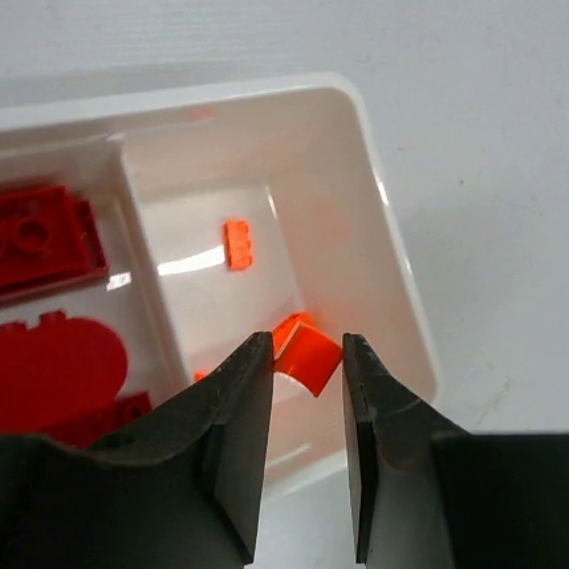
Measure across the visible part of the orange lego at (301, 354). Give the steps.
Actual size ~ 1.7 cm
Opposite edges: (287, 377), (317, 329)
Size in pixels = sqrt((317 - 287)**2 + (377 - 329)**2) = 57 px
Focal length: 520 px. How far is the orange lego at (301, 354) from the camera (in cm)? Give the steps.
Depth = focal length * actual size / size in pixels = 520 * 1.7 / 57 = 15.5 cm
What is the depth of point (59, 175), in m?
0.19
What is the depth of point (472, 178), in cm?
33.9
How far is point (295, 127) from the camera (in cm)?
21.9
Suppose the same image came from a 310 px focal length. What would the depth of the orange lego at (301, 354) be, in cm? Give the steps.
Depth = focal length * actual size / size in pixels = 310 * 1.7 / 57 = 9.2 cm
